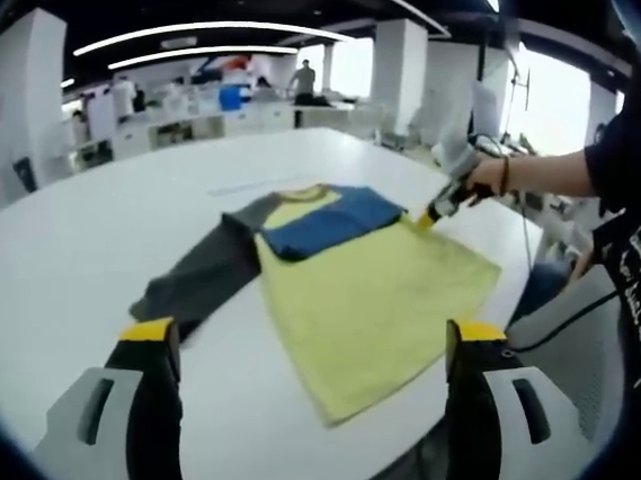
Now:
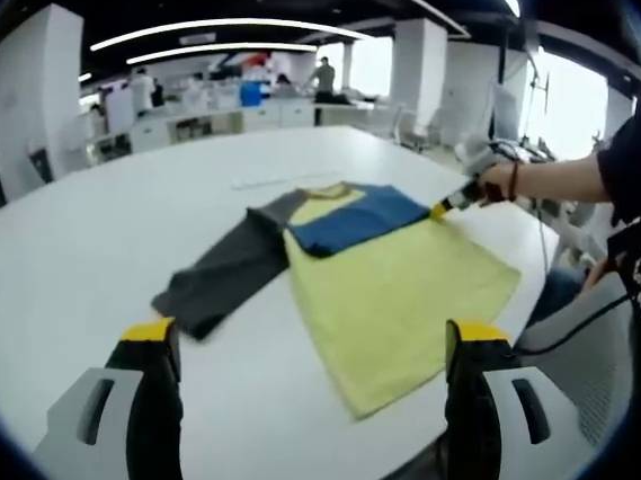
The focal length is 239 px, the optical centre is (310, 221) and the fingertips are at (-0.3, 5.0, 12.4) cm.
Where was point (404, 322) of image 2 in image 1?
[381, 324]
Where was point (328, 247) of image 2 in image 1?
[301, 251]
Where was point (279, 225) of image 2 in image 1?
[252, 230]
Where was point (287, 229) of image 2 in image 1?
[259, 233]
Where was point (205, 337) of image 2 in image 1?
[182, 342]
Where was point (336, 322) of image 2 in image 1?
[309, 326]
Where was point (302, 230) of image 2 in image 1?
[274, 234]
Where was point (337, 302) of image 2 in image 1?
[310, 306]
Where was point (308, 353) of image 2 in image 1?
[280, 358]
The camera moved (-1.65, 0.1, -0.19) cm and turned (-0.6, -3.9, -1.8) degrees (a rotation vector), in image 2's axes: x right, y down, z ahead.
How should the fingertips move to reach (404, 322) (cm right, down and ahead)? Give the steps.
Match in image 1: (381, 324)
Lens distortion: too large to triangulate
Estimated depth ≈ 25.0 cm
Right of the camera ≈ 11.2 cm
Down from the camera ≈ 12.0 cm
Offset = (right, down, depth) - fingertips = (11.2, 12.0, 25.0) - (-0.3, 5.0, 12.4) = (11.5, 7.0, 12.6) cm
Between the fingers? no
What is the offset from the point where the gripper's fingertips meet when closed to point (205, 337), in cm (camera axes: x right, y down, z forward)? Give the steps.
Match in image 1: (182, 342)
Lens distortion: too large to triangulate
Estimated depth ≈ 22.2 cm
Right of the camera ≈ -11.6 cm
Down from the camera ≈ 12.7 cm
Offset = (right, down, depth) - fingertips = (-11.6, 12.7, 22.2) - (-0.3, 5.0, 12.4) = (-11.3, 7.7, 9.8) cm
Between the fingers? no
